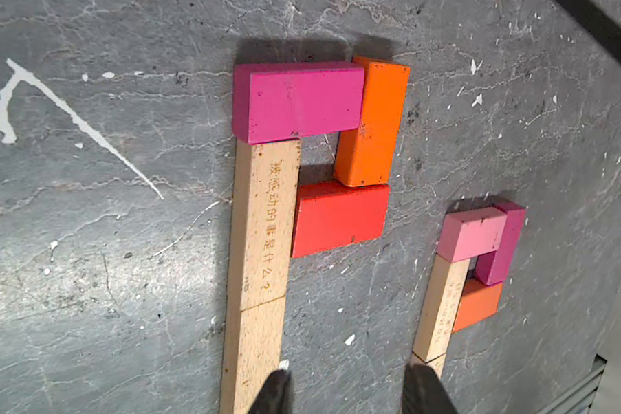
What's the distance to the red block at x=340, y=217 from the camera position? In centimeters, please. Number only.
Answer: 23.3
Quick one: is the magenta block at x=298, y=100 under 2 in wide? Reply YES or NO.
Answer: YES
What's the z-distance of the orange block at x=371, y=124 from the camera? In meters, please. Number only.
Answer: 0.230
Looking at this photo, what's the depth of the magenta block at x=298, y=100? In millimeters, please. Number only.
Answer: 197
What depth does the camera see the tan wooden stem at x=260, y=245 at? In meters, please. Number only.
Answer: 0.206
